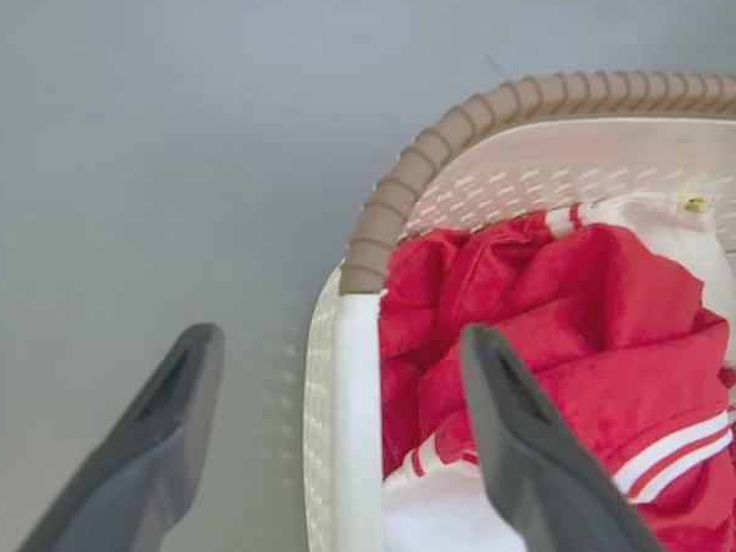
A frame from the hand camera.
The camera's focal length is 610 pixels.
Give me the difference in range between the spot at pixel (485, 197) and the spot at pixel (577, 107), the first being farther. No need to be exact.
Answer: 0.06 metres.
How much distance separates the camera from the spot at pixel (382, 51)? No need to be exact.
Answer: 0.32 metres.
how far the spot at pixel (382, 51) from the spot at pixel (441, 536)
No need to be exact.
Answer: 0.24 metres.
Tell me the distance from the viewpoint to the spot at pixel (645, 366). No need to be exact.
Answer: 0.22 metres.
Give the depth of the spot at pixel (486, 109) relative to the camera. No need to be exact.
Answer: 0.15 metres.
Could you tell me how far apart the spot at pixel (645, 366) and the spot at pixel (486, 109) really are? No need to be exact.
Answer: 0.12 metres.
